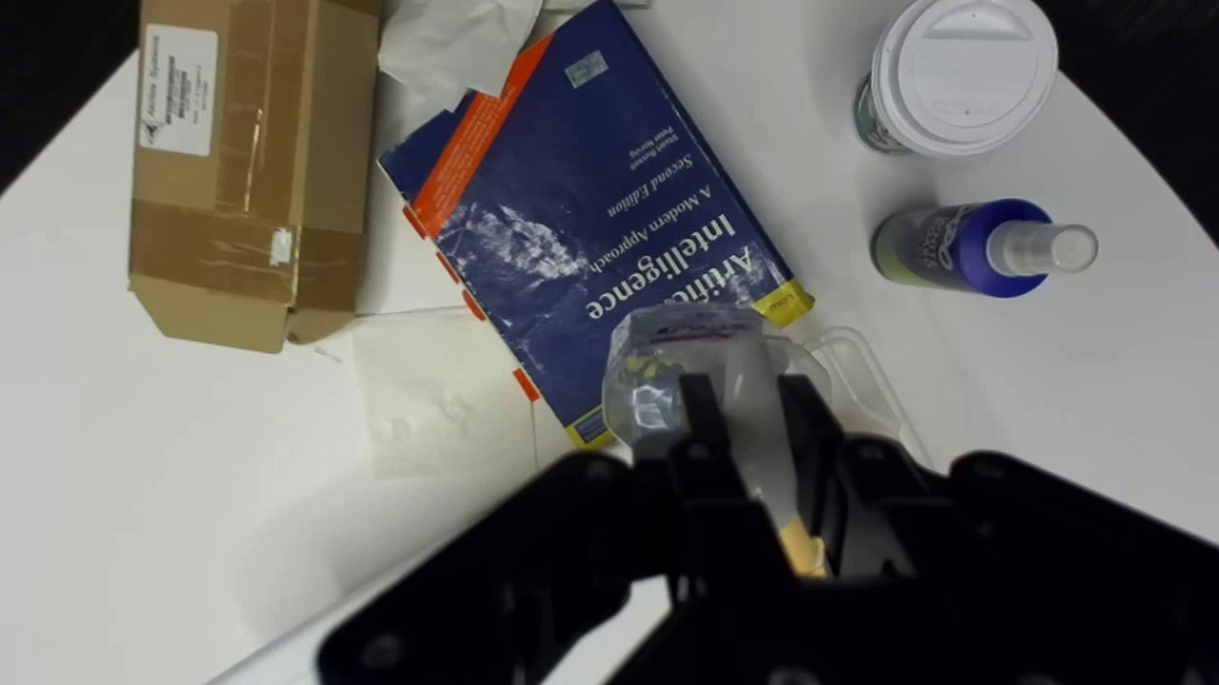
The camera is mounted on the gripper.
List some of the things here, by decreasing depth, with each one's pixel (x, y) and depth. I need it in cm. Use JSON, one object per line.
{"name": "white paper napkin", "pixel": [442, 396], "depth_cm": 51.7}
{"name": "clear plastic container", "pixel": [861, 397], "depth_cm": 50.0}
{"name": "blue textbook", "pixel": [577, 198], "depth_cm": 45.1}
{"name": "white paper napkin", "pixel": [440, 49], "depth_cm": 44.5}
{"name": "brown cardboard box", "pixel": [253, 124], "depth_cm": 43.4}
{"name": "white-lidded coffee cup", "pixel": [947, 78], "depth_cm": 36.1}
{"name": "blue spray bottle", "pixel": [1006, 247], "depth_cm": 34.1}

